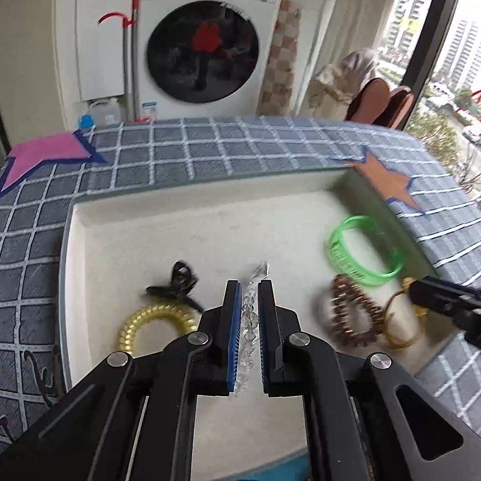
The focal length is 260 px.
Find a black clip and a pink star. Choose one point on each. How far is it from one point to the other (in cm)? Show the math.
Black clip: pixel (175, 287), depth ≈ 16.2 cm
Pink star: pixel (45, 153), depth ≈ 25.7 cm
Gap in the image plane ≈ 25.9 cm
Depth gap = 25.7 - 16.2 = 9.5 cm
Straight-line distance = √(gap in the image plane² + depth gap²) = √(25.9² + 9.5²) = 27.6 cm
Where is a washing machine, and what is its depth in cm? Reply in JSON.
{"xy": [205, 38], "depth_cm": 86.9}
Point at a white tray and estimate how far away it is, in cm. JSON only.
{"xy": [205, 224], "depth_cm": 22.5}
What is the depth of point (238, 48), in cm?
95.3
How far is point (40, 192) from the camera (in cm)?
21.8
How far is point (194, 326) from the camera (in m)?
0.157
